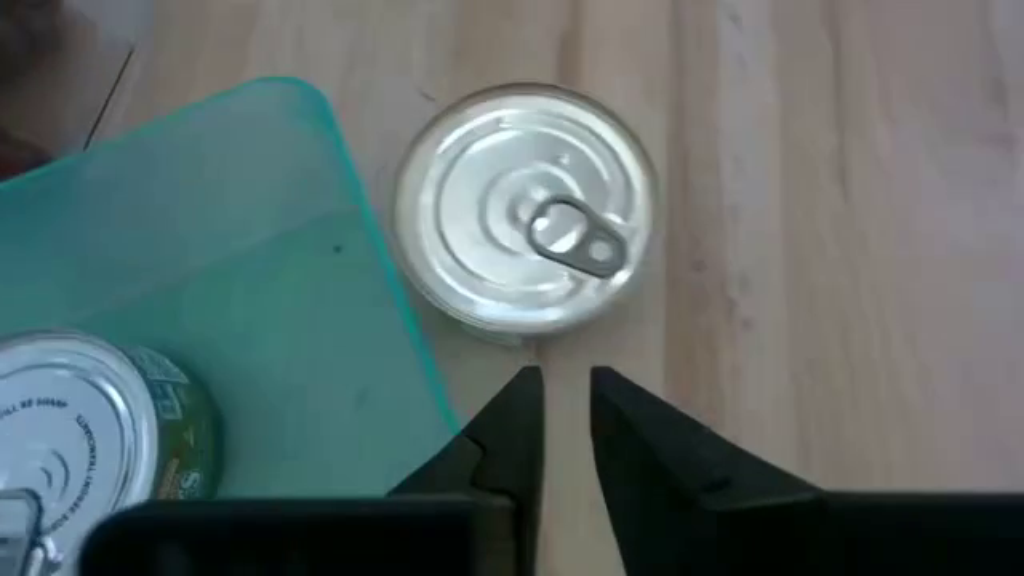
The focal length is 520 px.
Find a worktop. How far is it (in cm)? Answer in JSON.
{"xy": [832, 240], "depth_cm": 20.5}
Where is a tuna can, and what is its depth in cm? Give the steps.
Pixel: (525, 208)
Opposite edges: (394, 208), (653, 208)
Size in pixels = 653 - 394 = 259 px
Actual size ≈ 8.6 cm
Distance from the camera = focal length * actual size / size in pixels = 520 * 8.6 / 259 = 17.3 cm
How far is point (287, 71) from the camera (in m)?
0.234
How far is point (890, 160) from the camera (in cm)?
21.3
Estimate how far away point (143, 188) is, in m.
0.221
